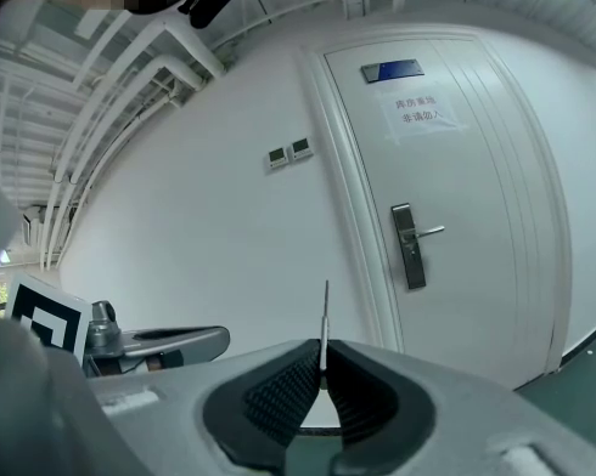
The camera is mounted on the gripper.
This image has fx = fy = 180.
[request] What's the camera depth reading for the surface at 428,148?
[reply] About 57.1 cm.
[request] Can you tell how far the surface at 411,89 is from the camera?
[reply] About 57.9 cm.
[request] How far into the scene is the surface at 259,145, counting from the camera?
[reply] About 79.6 cm.
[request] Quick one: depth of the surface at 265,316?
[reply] About 79.6 cm.
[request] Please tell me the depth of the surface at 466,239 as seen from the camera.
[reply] About 52.7 cm.
